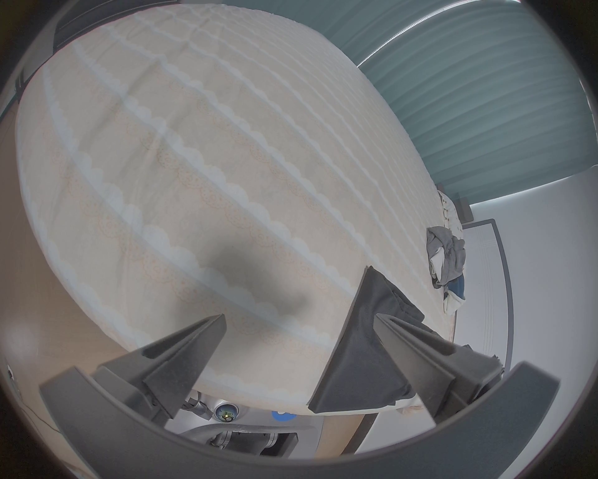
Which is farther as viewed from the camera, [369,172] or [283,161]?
[369,172]

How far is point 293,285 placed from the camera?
0.166 m

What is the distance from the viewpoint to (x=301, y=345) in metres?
0.157

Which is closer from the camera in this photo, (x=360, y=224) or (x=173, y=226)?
(x=173, y=226)

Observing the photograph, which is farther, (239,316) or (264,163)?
(264,163)

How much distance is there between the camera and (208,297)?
11.8cm

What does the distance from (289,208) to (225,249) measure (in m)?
0.083

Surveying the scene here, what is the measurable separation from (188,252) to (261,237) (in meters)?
0.068

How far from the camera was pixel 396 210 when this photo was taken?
0.365 m

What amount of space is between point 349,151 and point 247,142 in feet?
0.688

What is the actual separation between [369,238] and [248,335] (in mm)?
233

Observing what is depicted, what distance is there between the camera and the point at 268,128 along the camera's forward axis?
184 mm

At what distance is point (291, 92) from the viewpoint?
0.225m

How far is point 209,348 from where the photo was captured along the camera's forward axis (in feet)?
0.232

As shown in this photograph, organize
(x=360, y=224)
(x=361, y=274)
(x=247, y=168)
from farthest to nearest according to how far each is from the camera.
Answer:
(x=360, y=224)
(x=361, y=274)
(x=247, y=168)

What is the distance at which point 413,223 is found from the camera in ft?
1.434

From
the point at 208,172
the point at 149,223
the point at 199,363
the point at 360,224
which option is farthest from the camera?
the point at 360,224

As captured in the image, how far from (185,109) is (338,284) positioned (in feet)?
0.907

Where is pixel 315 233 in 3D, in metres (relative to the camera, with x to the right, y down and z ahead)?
(0.021, -0.007, 0.196)

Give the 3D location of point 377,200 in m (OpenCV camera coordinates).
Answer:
(0.164, -0.081, 0.308)

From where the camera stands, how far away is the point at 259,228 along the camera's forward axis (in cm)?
15.6

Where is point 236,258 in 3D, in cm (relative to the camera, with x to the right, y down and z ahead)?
(-5.5, 1.7, 13.8)

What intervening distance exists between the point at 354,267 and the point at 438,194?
4.701ft
